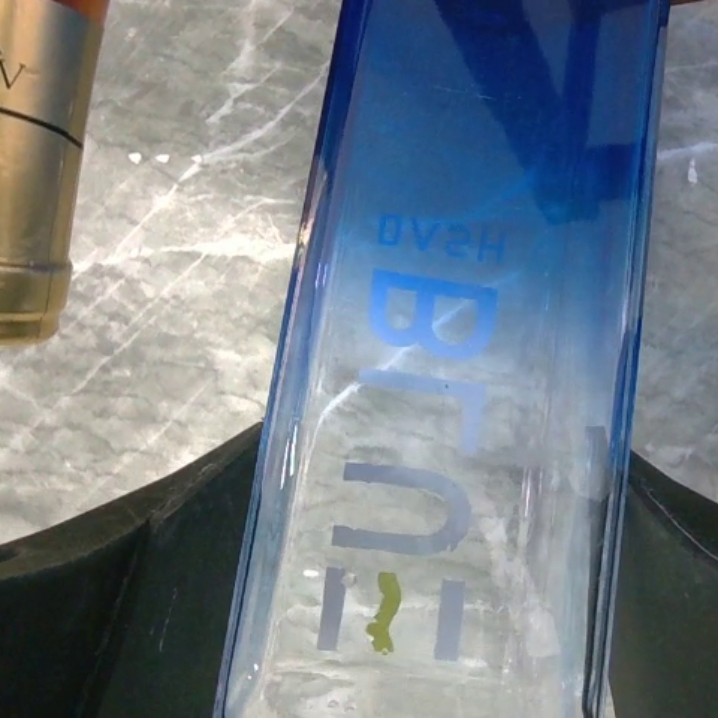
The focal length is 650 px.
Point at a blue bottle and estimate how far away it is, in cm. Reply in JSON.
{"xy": [430, 552], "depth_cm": 10.0}
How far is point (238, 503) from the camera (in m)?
0.122
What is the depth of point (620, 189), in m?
0.109
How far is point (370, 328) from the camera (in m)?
0.104
